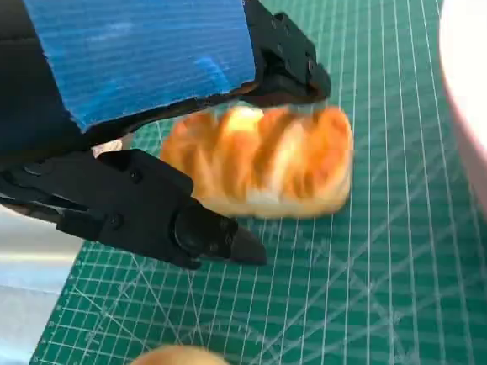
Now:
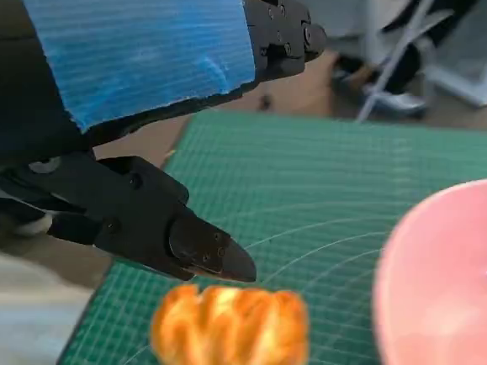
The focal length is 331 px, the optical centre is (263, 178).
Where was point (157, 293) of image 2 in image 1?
hidden
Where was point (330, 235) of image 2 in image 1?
[384, 91]
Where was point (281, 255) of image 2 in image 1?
hidden
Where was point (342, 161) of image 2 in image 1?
[388, 6]
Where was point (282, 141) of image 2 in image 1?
[304, 10]
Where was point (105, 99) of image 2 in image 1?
on the gripper
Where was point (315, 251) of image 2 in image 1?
[365, 113]
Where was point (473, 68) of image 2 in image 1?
out of view
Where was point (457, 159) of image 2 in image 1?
out of view
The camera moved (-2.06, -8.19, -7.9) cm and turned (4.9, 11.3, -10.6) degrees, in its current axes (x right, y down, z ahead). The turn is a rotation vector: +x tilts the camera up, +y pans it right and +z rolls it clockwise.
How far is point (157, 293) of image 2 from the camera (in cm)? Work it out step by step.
Same point in image 1: hidden, so can't triangulate
Estimated depth ≈ 29.1 cm
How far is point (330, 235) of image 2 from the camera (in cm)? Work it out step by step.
Same point in image 1: (384, 91)
Lens distortion: small
Without the rotation = (384, 91) rotated by (-4.9, -11.3, 10.6) degrees = (323, 141)
Shift in y = 141 − 235 = -94 px
Pixels from centre = 141 − 178 = -37 px
Depth = (focal length × move down − pixels from centre × move ahead) ÷ shift = (331 × (-8.19) − (-37) × (-7.9)) ÷ (-94) = (-2710.89 − 292.3) ÷ (-94) = -3003.19 ÷ (-94) = 31.9 cm
